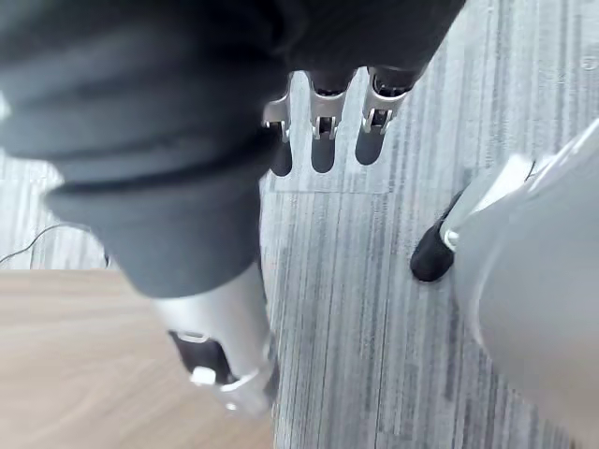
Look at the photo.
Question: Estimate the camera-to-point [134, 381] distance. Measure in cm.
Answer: 35.0cm

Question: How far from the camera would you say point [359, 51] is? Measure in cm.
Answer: 7.3cm

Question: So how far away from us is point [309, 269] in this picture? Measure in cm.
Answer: 63.1cm

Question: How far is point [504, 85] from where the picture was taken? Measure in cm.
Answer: 52.9cm

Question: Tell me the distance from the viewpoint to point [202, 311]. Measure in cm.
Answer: 7.0cm

